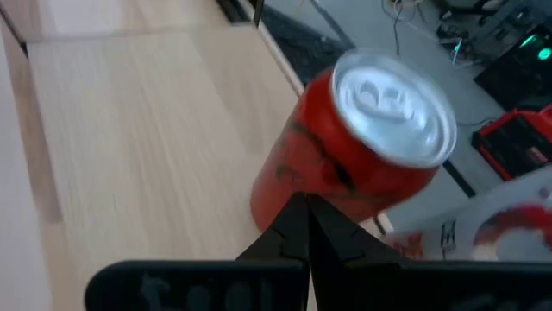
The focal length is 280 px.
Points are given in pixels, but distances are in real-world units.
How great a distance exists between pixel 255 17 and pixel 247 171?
179 millimetres

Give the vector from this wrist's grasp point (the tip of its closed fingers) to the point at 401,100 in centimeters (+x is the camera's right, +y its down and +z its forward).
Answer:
(4.1, -4.2, 0.8)

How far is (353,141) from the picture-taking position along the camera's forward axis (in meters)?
0.103

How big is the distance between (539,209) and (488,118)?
2302mm

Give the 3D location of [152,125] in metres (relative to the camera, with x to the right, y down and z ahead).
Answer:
(-0.094, -0.023, 0.207)

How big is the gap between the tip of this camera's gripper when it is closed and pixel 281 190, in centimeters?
3.3

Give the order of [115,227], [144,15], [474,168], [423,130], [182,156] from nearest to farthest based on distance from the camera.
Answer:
[423,130] < [115,227] < [182,156] < [144,15] < [474,168]

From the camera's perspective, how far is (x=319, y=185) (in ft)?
0.392

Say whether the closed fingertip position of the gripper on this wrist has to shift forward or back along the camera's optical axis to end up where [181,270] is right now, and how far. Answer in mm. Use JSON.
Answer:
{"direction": "back", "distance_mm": 76}

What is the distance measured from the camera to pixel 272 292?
0.034 metres

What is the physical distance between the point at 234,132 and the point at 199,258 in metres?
0.098

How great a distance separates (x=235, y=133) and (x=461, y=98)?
2.203 m

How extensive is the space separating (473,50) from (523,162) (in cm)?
118.7

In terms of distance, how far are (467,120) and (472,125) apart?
4.3 cm

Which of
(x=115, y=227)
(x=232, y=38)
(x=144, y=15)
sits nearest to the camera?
(x=115, y=227)

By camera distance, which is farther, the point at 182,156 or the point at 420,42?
the point at 420,42

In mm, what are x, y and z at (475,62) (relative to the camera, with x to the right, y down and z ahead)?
(1589, -760, 2238)

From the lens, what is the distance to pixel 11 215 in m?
0.195

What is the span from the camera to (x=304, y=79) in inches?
29.62

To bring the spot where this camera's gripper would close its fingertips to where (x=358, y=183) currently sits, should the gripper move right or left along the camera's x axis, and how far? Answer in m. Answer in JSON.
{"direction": "right", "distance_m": 0.021}

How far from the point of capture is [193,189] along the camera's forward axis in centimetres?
19.1

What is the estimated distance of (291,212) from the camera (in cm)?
8.5

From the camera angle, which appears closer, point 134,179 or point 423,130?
point 423,130

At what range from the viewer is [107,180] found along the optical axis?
17.7cm

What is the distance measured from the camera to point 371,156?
103 mm

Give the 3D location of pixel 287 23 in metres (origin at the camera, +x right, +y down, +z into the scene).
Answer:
(0.026, -0.400, 0.841)

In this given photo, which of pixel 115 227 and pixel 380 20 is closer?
pixel 115 227
